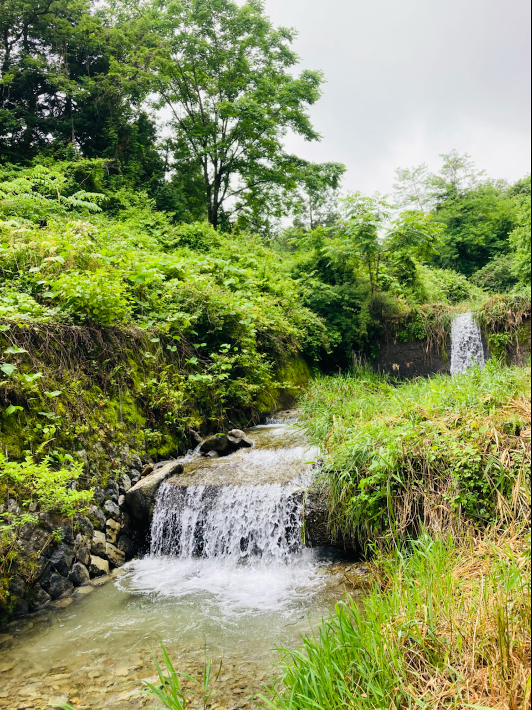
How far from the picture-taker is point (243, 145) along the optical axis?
1495cm

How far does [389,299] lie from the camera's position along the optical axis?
1104cm

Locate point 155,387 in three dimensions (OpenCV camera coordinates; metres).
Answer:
(-1.69, 0.49, 6.25)

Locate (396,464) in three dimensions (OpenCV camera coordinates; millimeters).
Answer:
(1229, 1030, 3854)

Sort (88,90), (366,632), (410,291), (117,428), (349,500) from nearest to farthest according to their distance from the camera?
(366,632) < (349,500) < (117,428) < (410,291) < (88,90)

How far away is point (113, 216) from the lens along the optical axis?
11.5m

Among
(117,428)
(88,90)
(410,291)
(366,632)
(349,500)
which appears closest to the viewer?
(366,632)

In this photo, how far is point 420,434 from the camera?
4016 mm

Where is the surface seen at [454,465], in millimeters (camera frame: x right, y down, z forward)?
(1625, 950, 3535)

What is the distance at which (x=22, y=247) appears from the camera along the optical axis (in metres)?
5.57

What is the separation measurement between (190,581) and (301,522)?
129 centimetres

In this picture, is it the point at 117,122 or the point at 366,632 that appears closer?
the point at 366,632

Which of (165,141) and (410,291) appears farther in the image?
(165,141)

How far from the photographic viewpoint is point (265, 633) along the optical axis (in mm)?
3164

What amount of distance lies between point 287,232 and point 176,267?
22.1m

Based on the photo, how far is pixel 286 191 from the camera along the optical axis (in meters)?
15.8

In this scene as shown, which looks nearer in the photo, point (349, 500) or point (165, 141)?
point (349, 500)

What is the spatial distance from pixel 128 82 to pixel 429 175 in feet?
62.9

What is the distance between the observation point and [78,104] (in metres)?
14.3

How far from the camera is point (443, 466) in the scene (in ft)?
12.0

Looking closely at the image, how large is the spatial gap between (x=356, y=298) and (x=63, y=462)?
337 inches

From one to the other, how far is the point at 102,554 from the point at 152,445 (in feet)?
5.80

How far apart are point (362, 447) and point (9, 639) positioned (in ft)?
11.2
